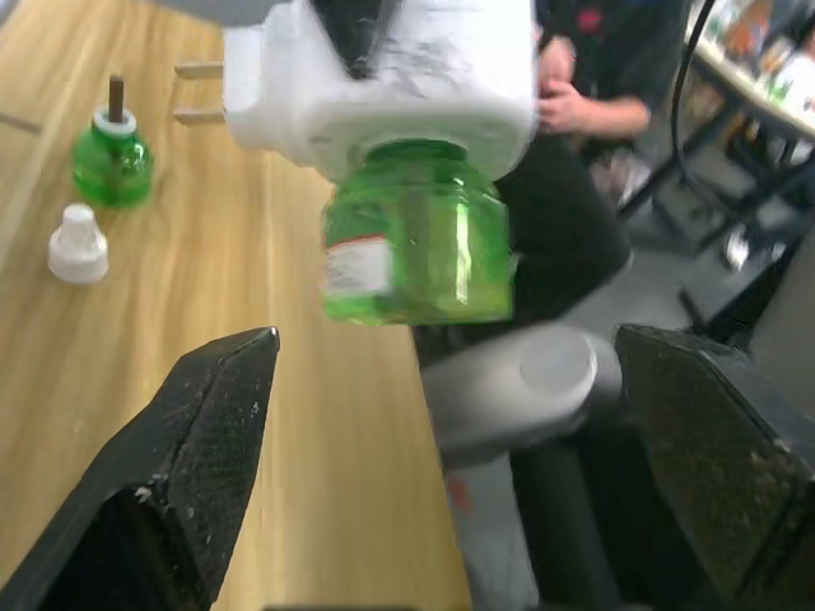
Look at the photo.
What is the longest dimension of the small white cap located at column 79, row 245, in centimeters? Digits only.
4.3
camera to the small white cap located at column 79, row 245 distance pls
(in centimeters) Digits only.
26.3
